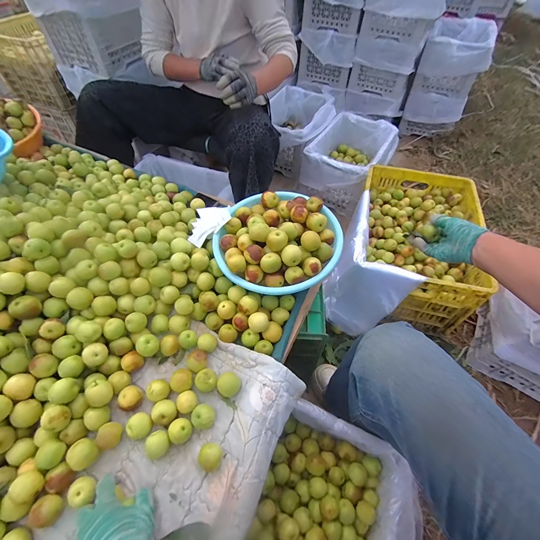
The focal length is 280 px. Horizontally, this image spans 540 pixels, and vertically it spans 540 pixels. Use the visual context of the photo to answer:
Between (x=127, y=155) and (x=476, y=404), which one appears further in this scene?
(x=127, y=155)

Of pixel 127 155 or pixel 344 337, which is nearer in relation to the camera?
pixel 344 337

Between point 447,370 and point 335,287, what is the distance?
47.7cm

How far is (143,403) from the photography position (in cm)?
47.9

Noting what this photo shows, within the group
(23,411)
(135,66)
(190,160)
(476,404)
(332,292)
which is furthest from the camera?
(190,160)

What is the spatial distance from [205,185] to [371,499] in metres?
1.043

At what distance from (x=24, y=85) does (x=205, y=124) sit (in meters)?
0.843

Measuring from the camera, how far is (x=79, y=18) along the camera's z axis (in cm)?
91.3

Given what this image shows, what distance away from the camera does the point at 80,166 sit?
0.797 m

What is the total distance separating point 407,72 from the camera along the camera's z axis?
1348 mm

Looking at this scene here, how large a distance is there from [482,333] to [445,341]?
0.105 meters

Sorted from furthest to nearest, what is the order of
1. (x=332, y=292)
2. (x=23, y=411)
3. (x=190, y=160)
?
(x=190, y=160)
(x=332, y=292)
(x=23, y=411)

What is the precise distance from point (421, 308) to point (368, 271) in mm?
237

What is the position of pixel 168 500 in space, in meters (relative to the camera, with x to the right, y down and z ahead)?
(-0.143, 0.325, 0.400)

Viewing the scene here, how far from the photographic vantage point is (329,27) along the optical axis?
1.335 metres

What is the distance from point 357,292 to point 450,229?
344 mm

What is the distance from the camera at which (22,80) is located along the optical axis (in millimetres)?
1189

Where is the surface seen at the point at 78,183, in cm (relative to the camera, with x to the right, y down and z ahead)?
(-49.1, -22.3, 72.6)

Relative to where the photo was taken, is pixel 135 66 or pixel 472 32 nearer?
pixel 135 66

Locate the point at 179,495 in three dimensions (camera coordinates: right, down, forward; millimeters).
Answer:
(-129, 321, 404)

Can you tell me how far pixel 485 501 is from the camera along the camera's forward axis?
335 millimetres

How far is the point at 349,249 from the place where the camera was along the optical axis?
83.1 cm

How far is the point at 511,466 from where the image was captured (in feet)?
1.111
